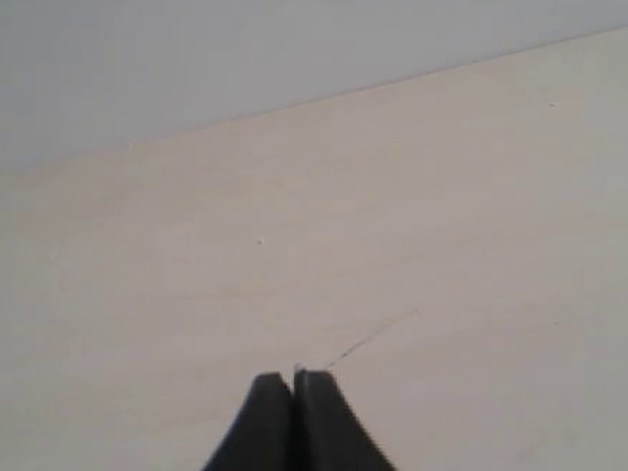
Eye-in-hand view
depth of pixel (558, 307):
39.1 cm
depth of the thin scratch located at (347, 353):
39.5 cm
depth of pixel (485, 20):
64.9 cm
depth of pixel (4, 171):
70.3 cm
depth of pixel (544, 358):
36.3 cm
